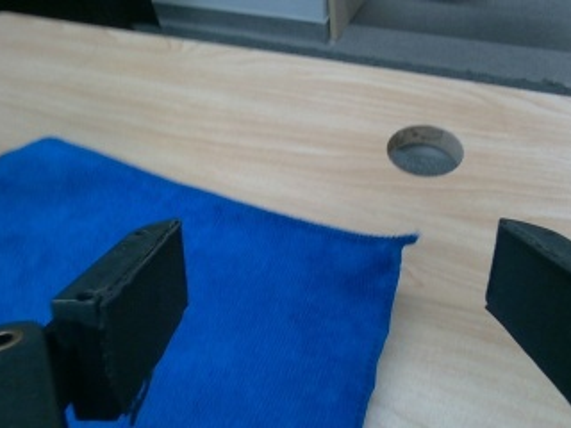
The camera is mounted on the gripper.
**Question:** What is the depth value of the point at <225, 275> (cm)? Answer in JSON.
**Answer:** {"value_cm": 21.7}

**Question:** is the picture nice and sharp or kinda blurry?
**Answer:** it's a bit soft and grainy, but the main things are still easy to make out.

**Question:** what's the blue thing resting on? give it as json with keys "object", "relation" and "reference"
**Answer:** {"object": "blue cloth", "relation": "on", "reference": "light wood-look tabletop"}

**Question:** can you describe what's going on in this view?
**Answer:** a wrist or hand-held camera is looking down at a light wood-look surface with a bright blue cloth spread over part of it. there's a round hole in the surface, and the black gripper fingers poke in from the left and right edges. some grey and dark areas show in the background past the far edge.

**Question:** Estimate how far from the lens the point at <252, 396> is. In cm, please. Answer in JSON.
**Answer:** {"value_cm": 17.7}

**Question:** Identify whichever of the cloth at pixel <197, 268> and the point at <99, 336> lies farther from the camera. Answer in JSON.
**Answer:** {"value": "cloth at pixel <197, 268>"}

